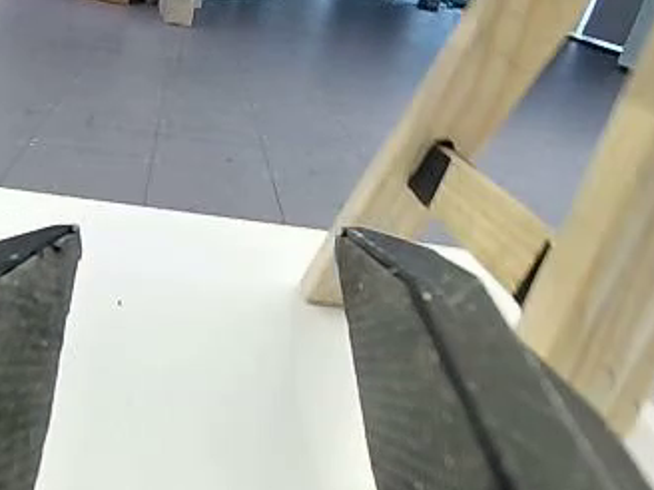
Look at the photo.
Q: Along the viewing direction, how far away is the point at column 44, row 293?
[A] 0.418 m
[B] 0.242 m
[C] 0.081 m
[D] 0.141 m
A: C
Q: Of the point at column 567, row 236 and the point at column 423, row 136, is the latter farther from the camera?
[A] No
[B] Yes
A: B
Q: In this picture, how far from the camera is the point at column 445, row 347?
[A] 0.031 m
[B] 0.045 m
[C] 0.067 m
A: C
